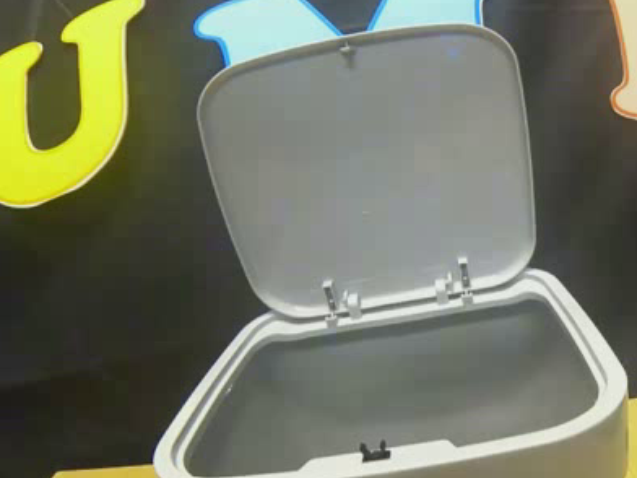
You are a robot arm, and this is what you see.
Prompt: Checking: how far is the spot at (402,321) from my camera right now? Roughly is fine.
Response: 0.33 m

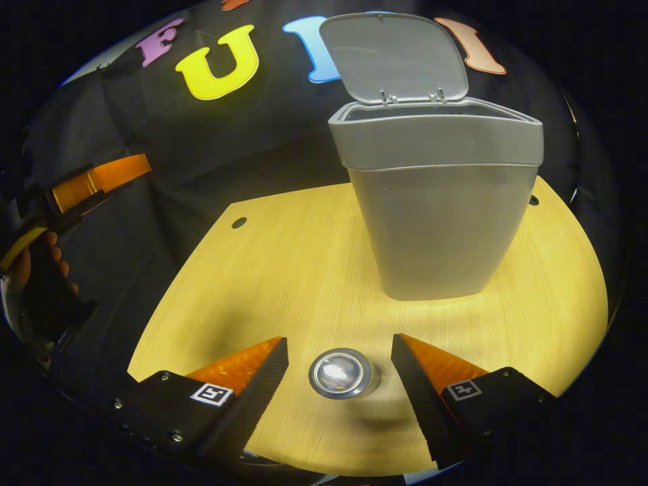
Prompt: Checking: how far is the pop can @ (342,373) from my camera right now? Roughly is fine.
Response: 0.16 m

